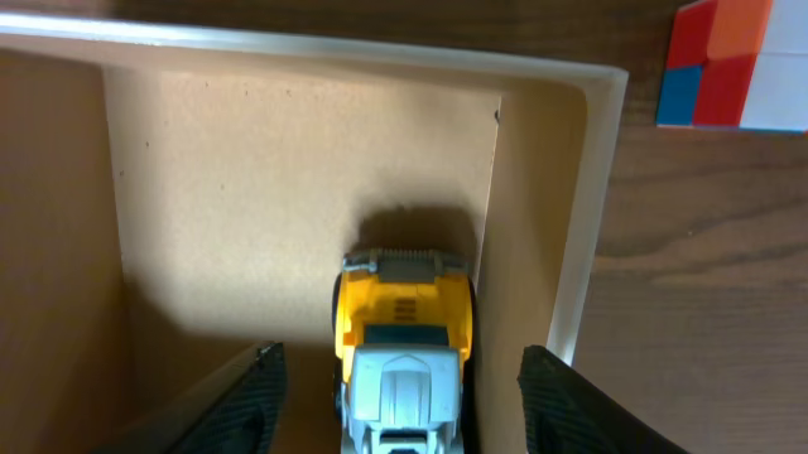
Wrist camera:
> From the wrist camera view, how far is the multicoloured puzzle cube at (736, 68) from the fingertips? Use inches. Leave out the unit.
6.1
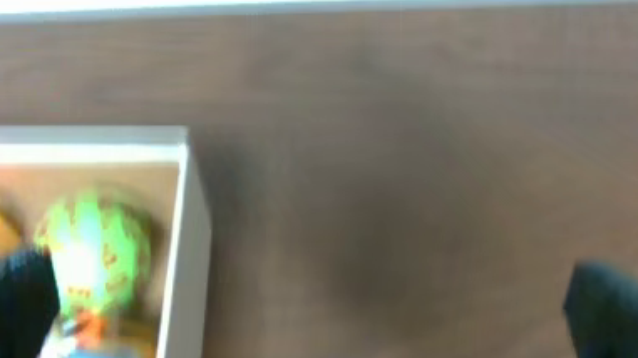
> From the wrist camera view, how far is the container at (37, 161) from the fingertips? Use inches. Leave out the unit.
9.6
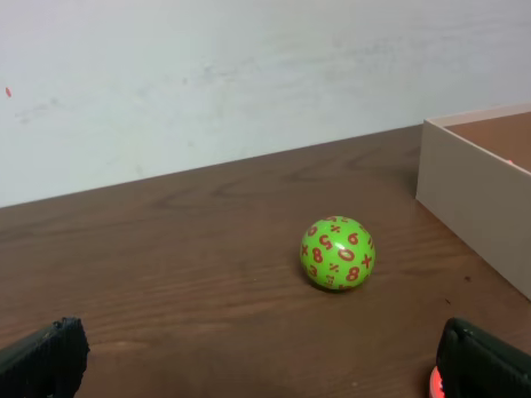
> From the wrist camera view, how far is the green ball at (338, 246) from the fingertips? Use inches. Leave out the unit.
8.8
